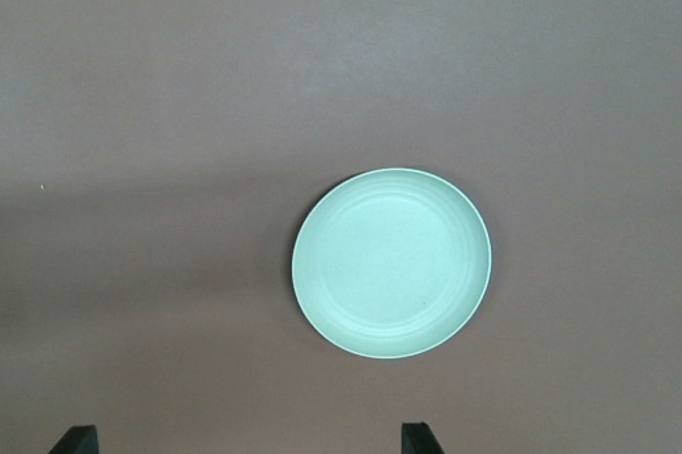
Estimate the distance from the camera to the mint green plate at 392,251.
A: 25.3 centimeters
B: 58.9 centimeters
C: 38.6 centimeters
B
I'm about to grab the mint green plate at 392,251. How wide is it?
A: 22.4 centimeters
B: 13.9 centimeters
A
